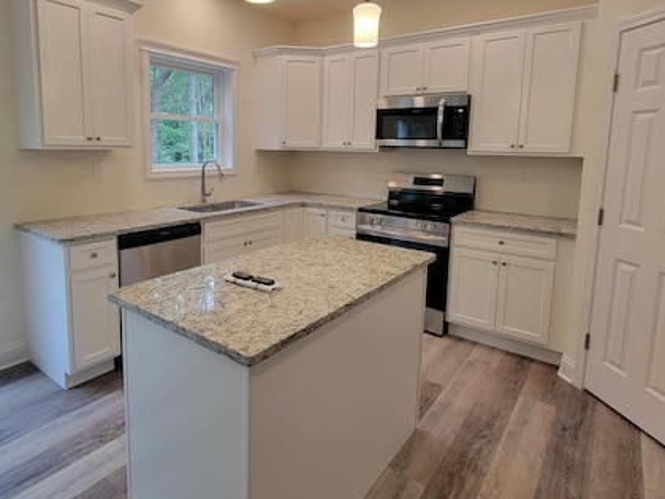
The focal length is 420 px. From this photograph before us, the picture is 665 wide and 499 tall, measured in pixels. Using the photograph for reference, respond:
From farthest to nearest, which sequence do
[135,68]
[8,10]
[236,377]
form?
[135,68], [8,10], [236,377]

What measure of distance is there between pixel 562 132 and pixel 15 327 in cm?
394

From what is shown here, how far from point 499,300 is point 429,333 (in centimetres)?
62

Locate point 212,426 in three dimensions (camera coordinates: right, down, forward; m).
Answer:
(-0.36, 0.50, 1.26)

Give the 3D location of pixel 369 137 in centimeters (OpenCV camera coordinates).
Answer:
(32, -105, 383)

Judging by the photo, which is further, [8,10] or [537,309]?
[537,309]

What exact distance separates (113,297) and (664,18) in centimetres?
277

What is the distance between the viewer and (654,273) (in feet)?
7.64

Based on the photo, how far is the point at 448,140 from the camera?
3.41 meters

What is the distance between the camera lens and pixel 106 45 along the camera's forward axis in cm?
250

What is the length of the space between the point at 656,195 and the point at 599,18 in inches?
42.9

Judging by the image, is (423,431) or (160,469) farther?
(423,431)

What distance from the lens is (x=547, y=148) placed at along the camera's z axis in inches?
124

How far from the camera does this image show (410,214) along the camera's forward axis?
3436mm

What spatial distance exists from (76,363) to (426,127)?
3038mm

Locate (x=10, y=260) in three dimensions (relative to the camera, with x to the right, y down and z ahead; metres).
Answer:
(-2.08, 0.07, 2.54)

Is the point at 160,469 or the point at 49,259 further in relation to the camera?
the point at 49,259

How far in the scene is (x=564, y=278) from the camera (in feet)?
9.73

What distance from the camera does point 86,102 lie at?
97.5 inches

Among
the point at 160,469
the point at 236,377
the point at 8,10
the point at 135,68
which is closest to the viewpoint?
the point at 236,377

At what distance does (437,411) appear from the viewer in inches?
101

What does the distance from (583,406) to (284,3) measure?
401 cm

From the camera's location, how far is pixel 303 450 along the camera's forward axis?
1433mm
